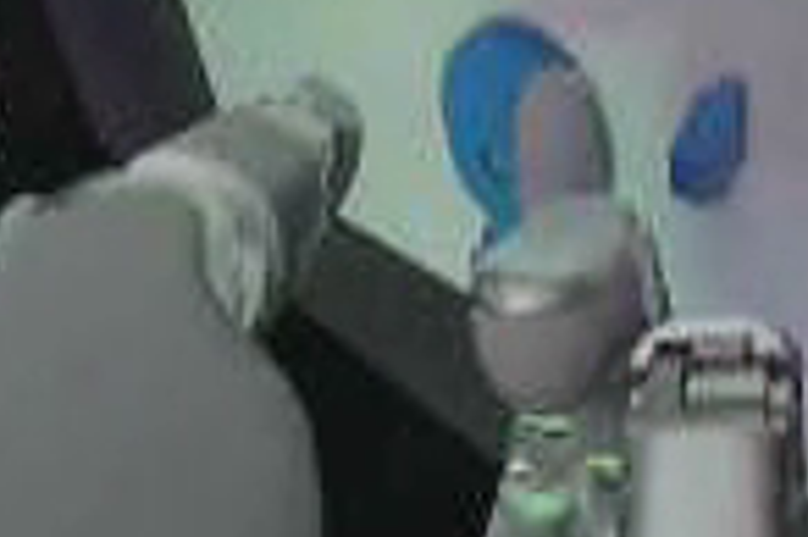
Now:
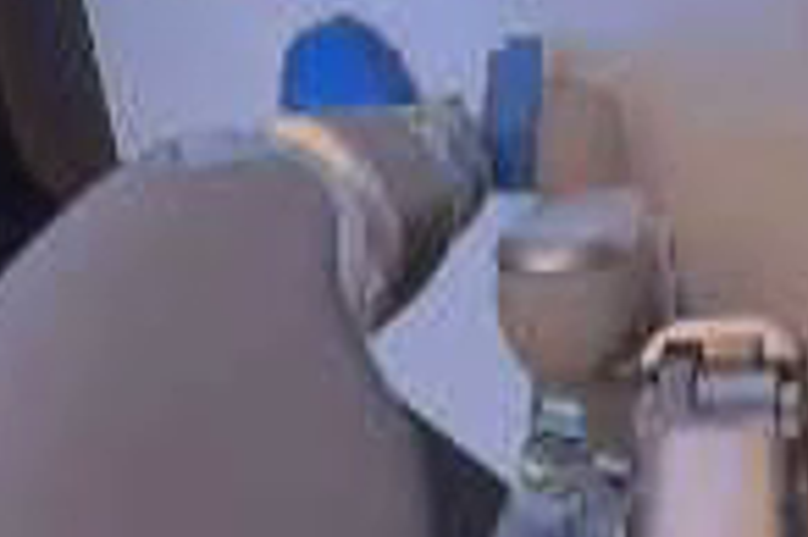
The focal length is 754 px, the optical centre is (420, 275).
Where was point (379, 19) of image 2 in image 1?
[560, 37]
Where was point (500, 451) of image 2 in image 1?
hidden
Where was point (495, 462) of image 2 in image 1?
hidden
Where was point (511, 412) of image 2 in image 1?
hidden
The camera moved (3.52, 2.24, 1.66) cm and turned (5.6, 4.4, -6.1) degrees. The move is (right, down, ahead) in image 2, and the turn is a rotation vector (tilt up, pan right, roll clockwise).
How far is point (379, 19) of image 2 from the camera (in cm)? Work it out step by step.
Same point in image 1: (560, 37)
Lens distortion: too large to triangulate
Depth by eye: about 19.5 cm
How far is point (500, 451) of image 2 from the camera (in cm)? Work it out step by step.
Same point in image 1: hidden, so can't triangulate
Depth by eye: about 23.3 cm
